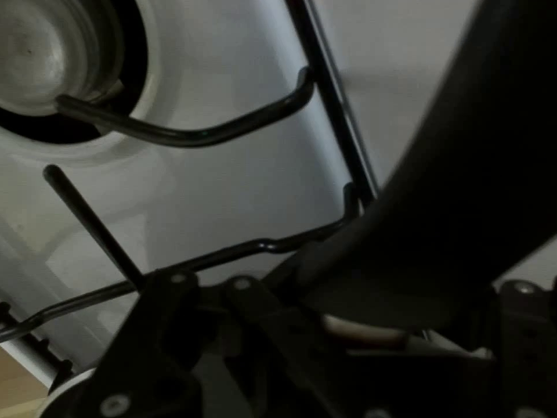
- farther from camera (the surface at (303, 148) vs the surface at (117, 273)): The surface at (117, 273)
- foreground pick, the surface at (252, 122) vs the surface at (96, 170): The surface at (252, 122)
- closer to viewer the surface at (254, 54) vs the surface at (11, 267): The surface at (254, 54)
